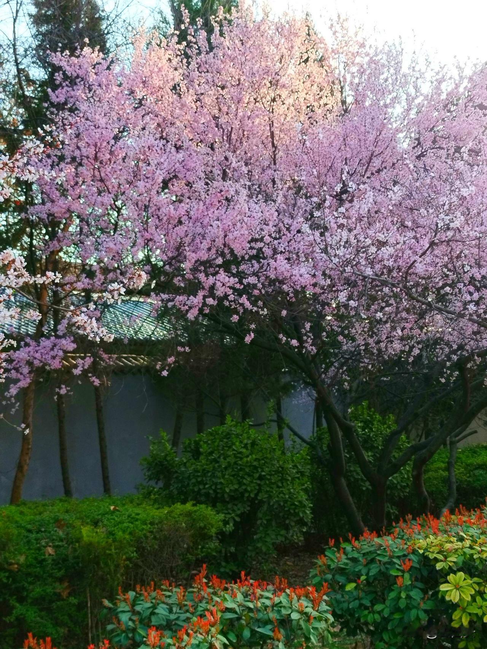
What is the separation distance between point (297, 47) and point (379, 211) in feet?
8.39

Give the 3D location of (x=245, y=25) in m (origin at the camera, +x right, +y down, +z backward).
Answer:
(0.03, -3.61, -8.19)

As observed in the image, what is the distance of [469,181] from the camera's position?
21.8 ft

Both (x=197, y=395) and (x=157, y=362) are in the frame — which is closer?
(x=157, y=362)

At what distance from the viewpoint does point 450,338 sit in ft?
25.9

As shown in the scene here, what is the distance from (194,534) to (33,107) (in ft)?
25.7

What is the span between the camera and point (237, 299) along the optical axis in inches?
265

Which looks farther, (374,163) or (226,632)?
(374,163)

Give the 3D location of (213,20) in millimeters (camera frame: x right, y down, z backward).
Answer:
(-469, -4721, -10523)

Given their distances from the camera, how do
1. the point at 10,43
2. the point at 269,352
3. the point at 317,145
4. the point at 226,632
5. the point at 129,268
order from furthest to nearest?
the point at 269,352, the point at 10,43, the point at 317,145, the point at 129,268, the point at 226,632

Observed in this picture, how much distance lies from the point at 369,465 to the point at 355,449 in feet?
0.91

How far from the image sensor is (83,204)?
6848 millimetres

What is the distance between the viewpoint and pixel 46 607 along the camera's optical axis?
13.1 feet

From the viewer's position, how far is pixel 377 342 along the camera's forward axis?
26.1 ft

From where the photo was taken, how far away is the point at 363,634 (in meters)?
4.41

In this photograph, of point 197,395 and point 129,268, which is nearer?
point 129,268

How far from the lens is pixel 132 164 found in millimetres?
6793

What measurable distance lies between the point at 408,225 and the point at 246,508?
3.14m

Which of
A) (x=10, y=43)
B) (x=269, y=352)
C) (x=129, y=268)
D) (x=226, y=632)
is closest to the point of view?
(x=226, y=632)

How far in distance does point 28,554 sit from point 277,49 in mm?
6535

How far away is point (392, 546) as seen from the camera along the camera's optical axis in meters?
3.67

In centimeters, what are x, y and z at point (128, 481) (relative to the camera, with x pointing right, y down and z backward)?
(-215, 292, -1263)

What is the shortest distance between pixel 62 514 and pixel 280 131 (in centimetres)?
515
